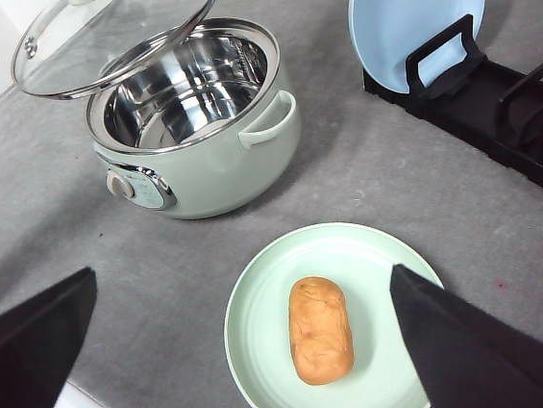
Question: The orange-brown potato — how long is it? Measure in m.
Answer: Roughly 0.088 metres

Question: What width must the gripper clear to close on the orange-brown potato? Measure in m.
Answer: Roughly 0.049 metres

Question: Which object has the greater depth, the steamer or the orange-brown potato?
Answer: The steamer

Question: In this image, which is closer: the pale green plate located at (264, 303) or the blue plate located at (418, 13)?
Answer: The pale green plate

